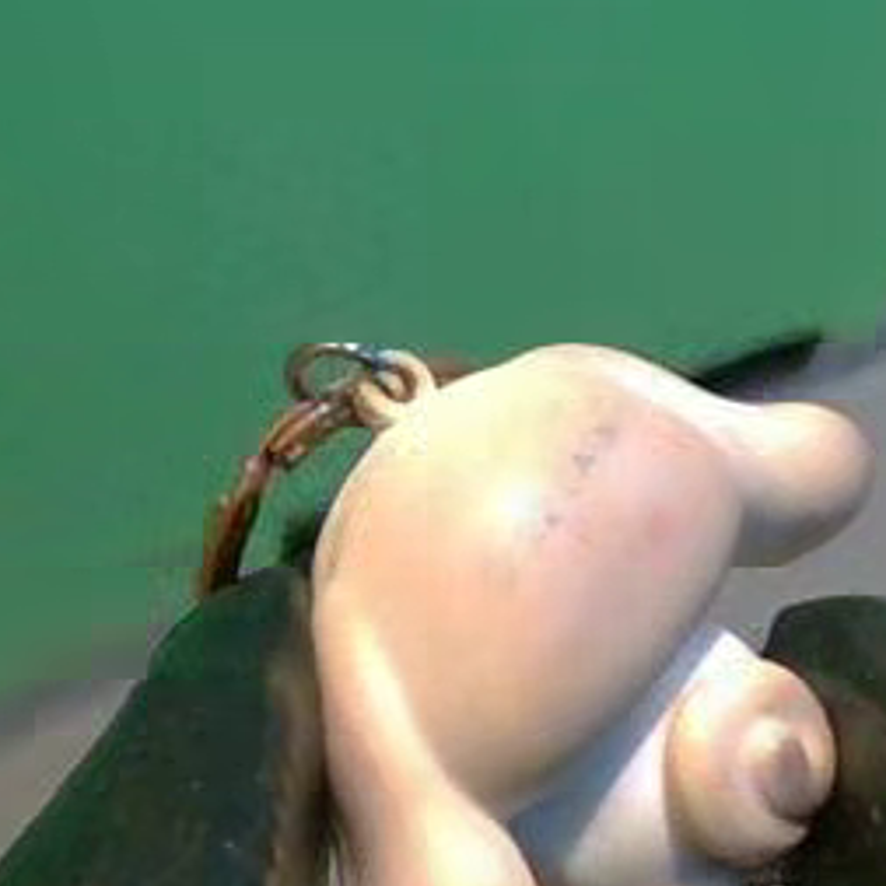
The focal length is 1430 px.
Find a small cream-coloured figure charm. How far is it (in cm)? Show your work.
Position in the image: (562, 758)
Opposite edges: (324, 687), (832, 752)
Size in the image = √((832 − 324)² + (752 − 687)²) = 512 px
Physical size ≈ 3.0 cm
Distance from the camera = focal length × physical size ÷ size in the image = 1430 × 3.0 ÷ 512 = 8.4 cm
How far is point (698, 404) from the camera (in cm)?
9.5
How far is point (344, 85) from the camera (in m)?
0.342
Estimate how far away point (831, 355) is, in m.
0.422
